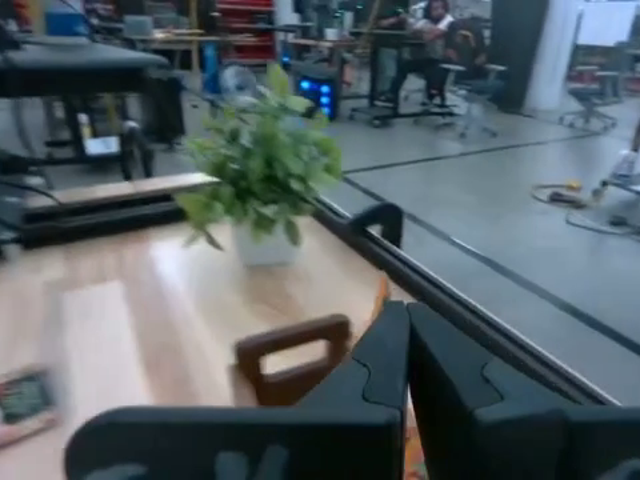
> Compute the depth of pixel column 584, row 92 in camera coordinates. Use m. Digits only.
4.177
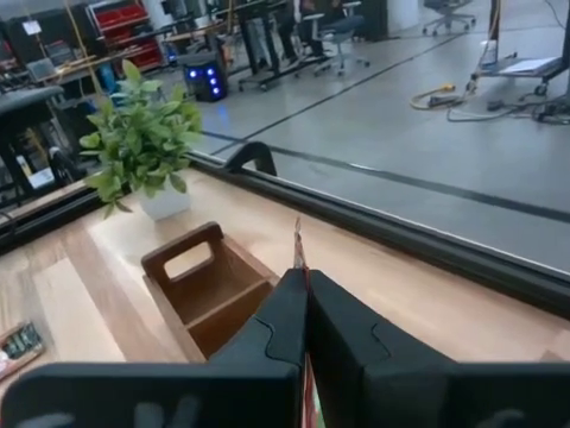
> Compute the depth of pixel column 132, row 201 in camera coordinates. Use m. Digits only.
0.573
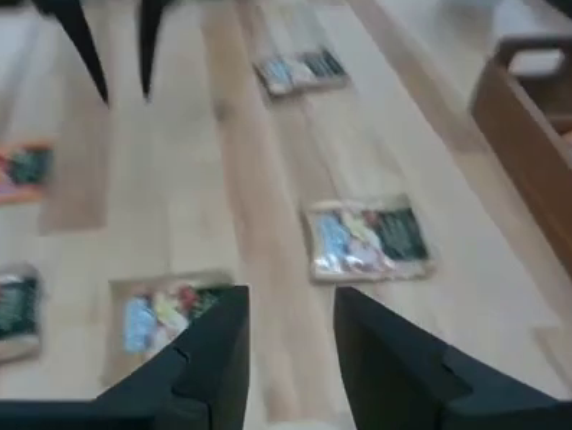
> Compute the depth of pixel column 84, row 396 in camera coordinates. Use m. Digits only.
0.233
